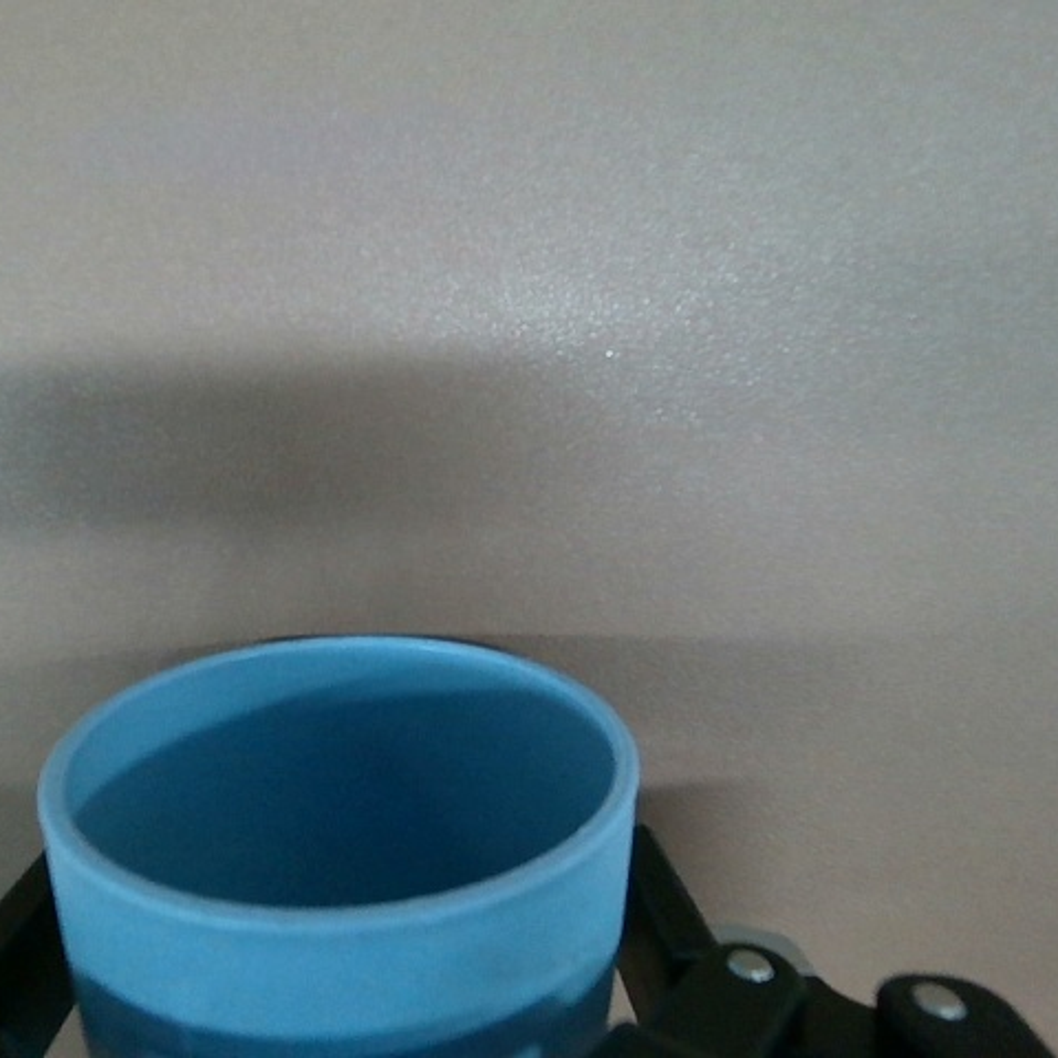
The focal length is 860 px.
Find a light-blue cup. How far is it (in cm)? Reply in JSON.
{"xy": [327, 847], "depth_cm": 15.2}
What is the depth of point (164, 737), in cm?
13.7
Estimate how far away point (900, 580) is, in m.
0.143
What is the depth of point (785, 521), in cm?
14.2
